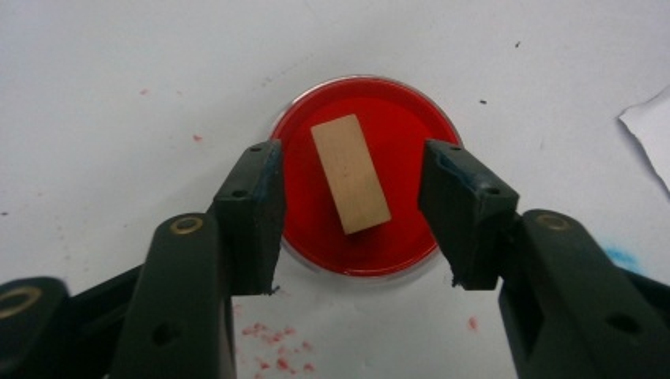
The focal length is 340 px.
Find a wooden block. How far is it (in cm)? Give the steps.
Position in the image: (338, 136)
Edges: (332, 120), (368, 226)
Size in pixels = √((368 − 332)² + (226 − 120)²) = 112 px
Real size ≈ 3.5 cm
Depth = focal length × real size ÷ size in pixels = 340 × 3.5 ÷ 112 = 10.6 cm
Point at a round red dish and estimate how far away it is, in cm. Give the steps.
Position in the image: (400, 119)
Edges: (335, 272), (379, 78)
Size in pixels = √((379 − 335)² + (272 − 78)²) = 199 px
Real size ≈ 7.6 cm
Depth = focal length × real size ÷ size in pixels = 340 × 7.6 ÷ 199 = 13.0 cm
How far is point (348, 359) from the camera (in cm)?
13.4
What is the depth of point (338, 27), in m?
0.15
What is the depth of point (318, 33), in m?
0.15
